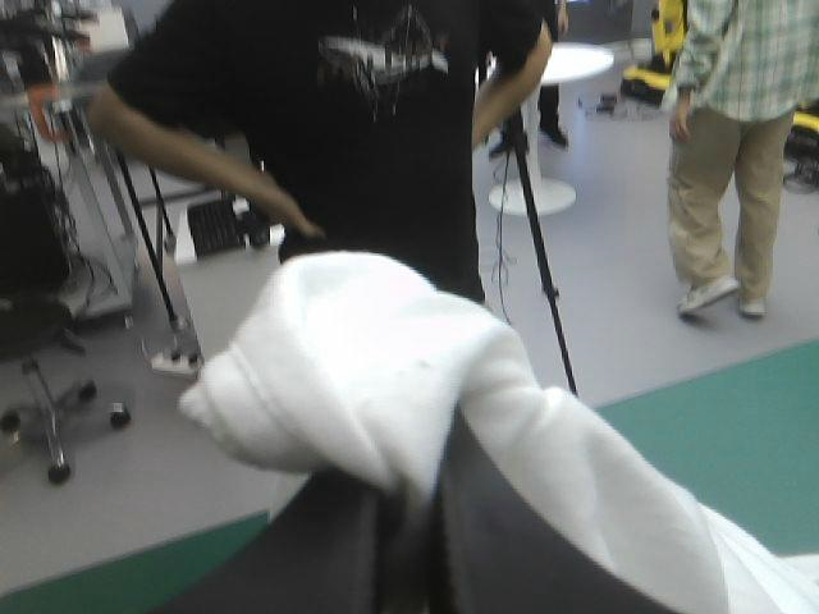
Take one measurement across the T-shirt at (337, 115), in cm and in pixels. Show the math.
Real span: about 52.2 cm
Endpoints: (117, 69), (470, 143)
Span in pixels = sqrt((470 - 117)^2 + (143 - 69)^2) = 361 px
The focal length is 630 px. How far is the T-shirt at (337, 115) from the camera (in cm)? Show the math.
Depth = focal length * real span / span in pixels = 630 * 52.2 / 361 = 91.1 cm
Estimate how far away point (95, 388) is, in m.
2.470
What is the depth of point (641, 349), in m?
2.247
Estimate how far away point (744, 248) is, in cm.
224.4
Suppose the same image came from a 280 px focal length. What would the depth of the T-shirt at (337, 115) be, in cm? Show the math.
Depth = focal length * real span / span in pixels = 280 * 52.2 / 361 = 40.5 cm
